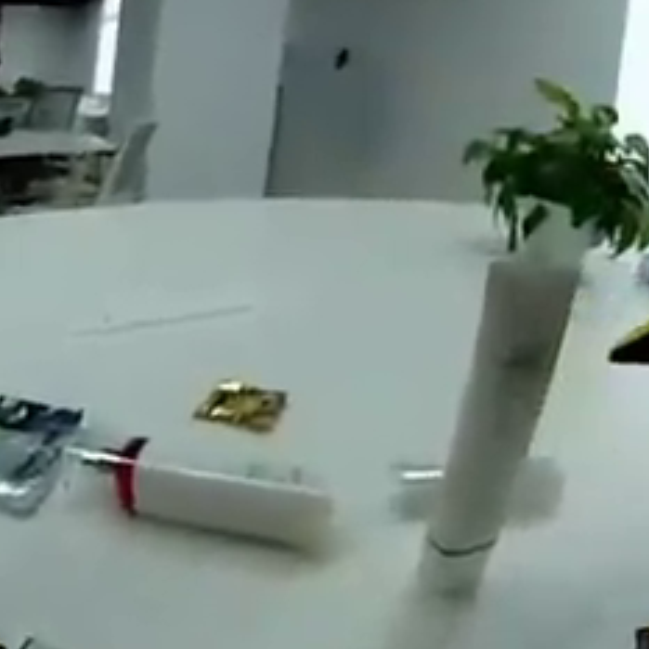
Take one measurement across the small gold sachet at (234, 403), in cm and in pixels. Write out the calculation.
True size ≈ 6.0 cm
Edges: (208, 398), (279, 414)
Size in the image = √((279 - 208)² + (414 - 398)²) = 73 px
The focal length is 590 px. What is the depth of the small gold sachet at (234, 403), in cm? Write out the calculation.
Distance from the camera = focal length · true size / size in the image = 590 · 6.0 / 73 = 48.5 cm
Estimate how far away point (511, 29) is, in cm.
251.3
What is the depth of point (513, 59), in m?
2.549
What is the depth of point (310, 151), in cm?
383.3
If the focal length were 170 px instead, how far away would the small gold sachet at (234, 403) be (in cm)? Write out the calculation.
Distance from the camera = focal length · true size / size in the image = 170 · 6.0 / 73 = 14.0 cm
